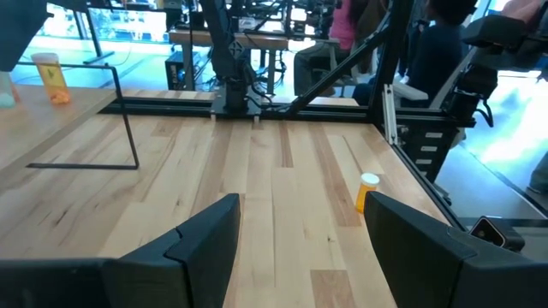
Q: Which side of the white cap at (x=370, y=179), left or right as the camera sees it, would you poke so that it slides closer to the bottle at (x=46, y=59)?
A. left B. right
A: B
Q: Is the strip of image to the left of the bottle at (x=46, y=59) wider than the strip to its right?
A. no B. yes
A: A
